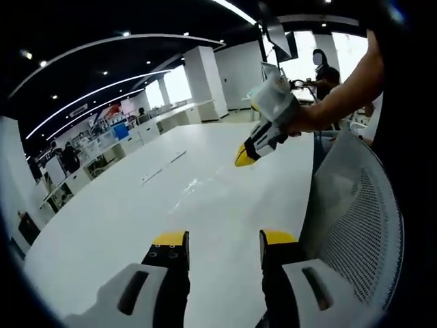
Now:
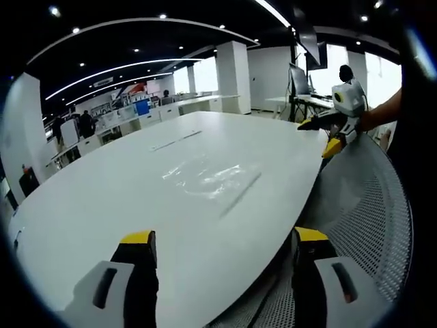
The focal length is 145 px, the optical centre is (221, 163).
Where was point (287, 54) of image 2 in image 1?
[255, 50]
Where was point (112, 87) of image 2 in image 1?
[88, 114]
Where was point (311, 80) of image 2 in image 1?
[283, 72]
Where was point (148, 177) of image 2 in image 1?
[147, 214]
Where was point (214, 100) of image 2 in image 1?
[190, 110]
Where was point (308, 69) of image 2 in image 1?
[279, 61]
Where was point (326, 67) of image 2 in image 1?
[296, 56]
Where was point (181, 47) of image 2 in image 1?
[148, 62]
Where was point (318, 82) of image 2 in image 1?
[291, 73]
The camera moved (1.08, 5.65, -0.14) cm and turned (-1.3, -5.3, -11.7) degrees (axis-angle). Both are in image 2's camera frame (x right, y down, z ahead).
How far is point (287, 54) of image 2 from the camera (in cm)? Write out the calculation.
In image 1: (255, 50)
Lens distortion: too large to triangulate
Depth ~ 320.4 cm
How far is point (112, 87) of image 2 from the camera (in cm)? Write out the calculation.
In image 1: (88, 114)
Lens distortion: too large to triangulate
Depth ~ 409.4 cm
